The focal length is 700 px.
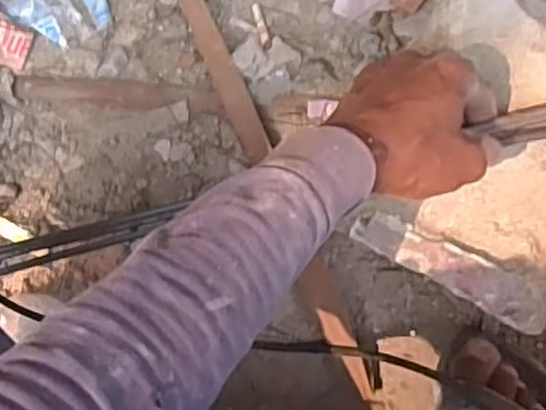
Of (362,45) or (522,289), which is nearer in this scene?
(522,289)

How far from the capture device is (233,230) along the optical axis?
13.48 inches

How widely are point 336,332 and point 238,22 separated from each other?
0.274 m

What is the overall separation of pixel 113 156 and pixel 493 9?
32.5 cm

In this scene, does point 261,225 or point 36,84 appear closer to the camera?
point 261,225

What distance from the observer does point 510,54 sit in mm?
503

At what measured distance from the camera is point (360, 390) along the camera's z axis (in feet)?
1.959

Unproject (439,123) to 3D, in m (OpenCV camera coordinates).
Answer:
(0.092, -0.047, 0.410)

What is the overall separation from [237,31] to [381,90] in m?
0.218

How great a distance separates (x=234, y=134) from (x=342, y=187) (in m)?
0.251

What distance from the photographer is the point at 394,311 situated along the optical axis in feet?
2.035

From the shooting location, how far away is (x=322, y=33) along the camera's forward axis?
0.609m

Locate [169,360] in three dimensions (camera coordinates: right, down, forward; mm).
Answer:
(-45, 66, 303)

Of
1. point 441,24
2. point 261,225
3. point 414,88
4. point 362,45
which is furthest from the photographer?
point 362,45

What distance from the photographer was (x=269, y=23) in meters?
0.606

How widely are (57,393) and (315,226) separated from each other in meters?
0.153

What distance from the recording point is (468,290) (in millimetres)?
508

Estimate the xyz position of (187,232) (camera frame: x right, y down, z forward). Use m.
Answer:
(-0.043, 0.013, 0.347)

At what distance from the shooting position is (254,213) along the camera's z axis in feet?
1.147

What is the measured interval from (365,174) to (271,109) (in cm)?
23.8

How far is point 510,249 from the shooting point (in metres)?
0.519

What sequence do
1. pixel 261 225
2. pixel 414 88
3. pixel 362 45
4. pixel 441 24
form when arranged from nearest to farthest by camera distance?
pixel 261 225, pixel 414 88, pixel 441 24, pixel 362 45

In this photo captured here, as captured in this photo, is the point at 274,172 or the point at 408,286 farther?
the point at 408,286
